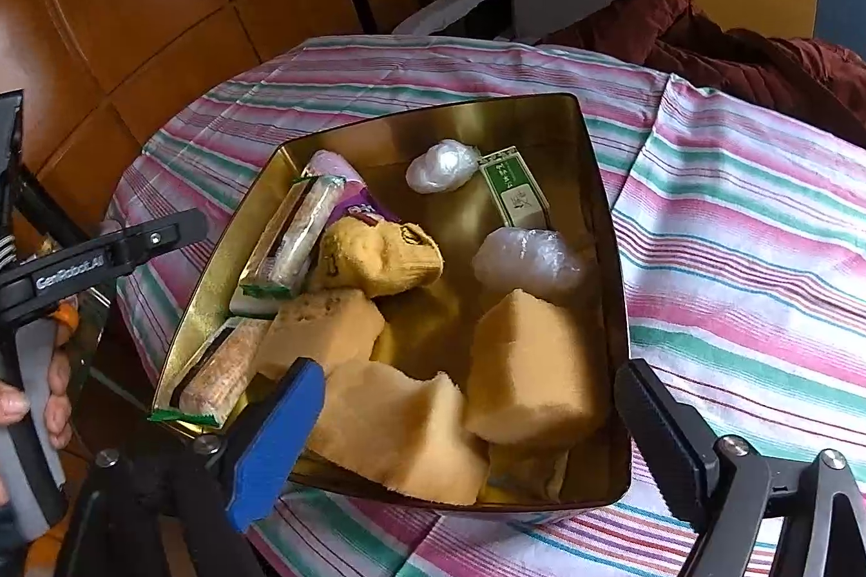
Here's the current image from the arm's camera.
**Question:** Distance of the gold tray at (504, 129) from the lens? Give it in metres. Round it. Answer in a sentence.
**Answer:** The estimated depth of the gold tray at (504, 129) from the camera is 0.31 metres.

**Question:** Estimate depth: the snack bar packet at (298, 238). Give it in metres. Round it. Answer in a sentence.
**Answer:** The snack bar packet at (298, 238) appears at a camera distance of 0.26 metres.

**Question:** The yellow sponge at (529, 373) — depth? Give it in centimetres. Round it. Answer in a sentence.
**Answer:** From the viewpoint of this photo, the yellow sponge at (529, 373) is 15 centimetres away.

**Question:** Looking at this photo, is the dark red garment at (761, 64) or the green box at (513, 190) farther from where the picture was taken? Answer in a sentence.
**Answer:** Looking at the dark red garment at (761, 64) and the green box at (513, 190), the one further back is the dark red garment.

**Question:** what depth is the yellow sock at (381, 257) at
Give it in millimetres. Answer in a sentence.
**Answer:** Along the camera's viewing axis, the yellow sock at (381, 257) is 232 millimetres out.

